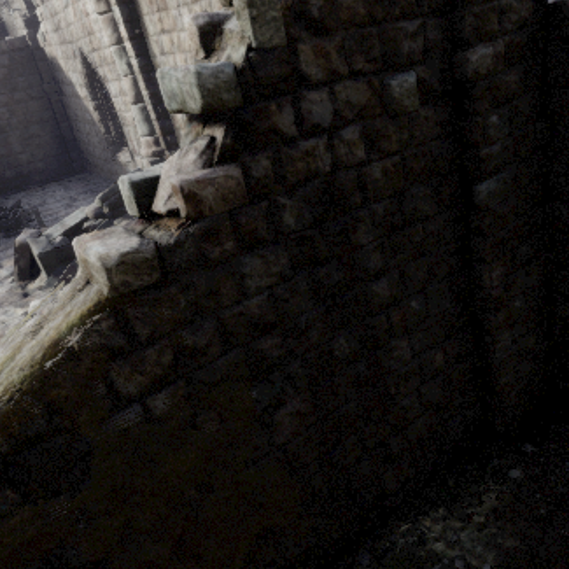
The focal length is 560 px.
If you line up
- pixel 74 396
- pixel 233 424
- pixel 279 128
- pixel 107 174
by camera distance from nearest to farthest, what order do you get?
pixel 74 396, pixel 279 128, pixel 233 424, pixel 107 174

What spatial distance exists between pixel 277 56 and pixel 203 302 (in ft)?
7.16

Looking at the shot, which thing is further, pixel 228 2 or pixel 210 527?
pixel 210 527

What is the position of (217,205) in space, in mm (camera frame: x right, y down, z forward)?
(-518, -665, 4807)

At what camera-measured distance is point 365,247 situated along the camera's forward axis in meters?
5.79

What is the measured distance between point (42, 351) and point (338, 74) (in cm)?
338

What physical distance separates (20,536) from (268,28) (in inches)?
173

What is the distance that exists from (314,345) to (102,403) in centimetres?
205

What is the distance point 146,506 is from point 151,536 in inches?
11.8

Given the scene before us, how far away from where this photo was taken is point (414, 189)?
5.93 meters

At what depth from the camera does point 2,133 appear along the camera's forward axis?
70.7ft

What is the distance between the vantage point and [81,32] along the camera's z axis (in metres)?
16.4

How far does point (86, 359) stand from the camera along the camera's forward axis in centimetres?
459

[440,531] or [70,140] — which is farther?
[70,140]

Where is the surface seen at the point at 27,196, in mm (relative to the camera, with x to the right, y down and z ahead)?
(-8603, -3040, 20686)

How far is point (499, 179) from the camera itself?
613cm

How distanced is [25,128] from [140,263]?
1987 cm

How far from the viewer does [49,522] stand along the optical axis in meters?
4.73

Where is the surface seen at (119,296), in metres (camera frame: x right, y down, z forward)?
(-1.23, 0.09, 4.60)

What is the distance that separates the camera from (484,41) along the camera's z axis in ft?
18.0

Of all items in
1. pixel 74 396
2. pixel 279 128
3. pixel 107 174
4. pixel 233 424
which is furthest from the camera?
pixel 107 174

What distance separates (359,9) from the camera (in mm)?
5013

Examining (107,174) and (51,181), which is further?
(51,181)
